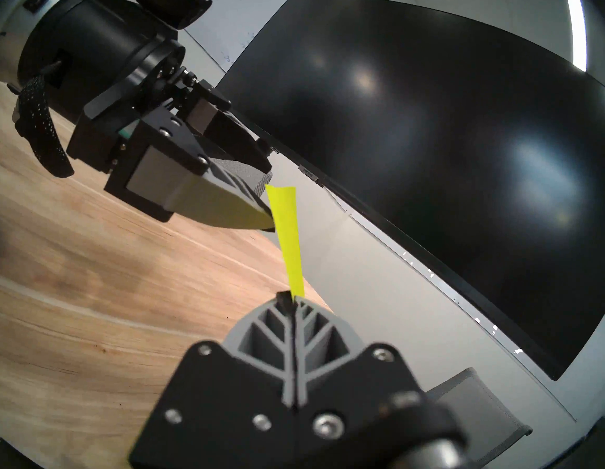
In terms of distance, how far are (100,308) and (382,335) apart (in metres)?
2.533

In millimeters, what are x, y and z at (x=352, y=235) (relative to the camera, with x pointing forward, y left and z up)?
(3003, -595, -4)

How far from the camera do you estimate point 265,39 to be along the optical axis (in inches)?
21.02

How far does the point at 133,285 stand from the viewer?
22.3cm

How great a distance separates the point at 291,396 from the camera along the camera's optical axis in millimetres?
61

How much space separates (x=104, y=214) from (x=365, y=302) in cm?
258.3

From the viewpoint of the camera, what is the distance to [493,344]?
188.1 centimetres

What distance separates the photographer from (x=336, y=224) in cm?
316.5

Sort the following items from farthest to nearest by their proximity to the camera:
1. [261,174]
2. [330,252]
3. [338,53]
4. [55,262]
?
[330,252]
[261,174]
[338,53]
[55,262]

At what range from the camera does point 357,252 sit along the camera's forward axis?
9.469 ft

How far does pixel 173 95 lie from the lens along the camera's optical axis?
17.0 cm

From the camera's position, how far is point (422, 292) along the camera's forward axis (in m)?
2.366

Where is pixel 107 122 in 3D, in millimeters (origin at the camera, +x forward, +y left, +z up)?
(83, 74, 42)

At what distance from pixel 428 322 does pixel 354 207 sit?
230.6cm

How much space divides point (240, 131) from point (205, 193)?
0.367ft

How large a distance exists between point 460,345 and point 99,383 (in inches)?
99.29

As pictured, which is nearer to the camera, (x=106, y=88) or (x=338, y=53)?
(x=106, y=88)

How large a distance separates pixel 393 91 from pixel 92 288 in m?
0.433

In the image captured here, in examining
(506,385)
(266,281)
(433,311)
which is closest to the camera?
(266,281)

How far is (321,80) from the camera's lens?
426 millimetres

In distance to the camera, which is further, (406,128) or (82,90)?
(406,128)

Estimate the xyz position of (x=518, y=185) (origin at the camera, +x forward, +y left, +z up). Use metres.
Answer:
(0.257, -0.242, 0.054)

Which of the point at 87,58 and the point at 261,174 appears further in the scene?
the point at 261,174
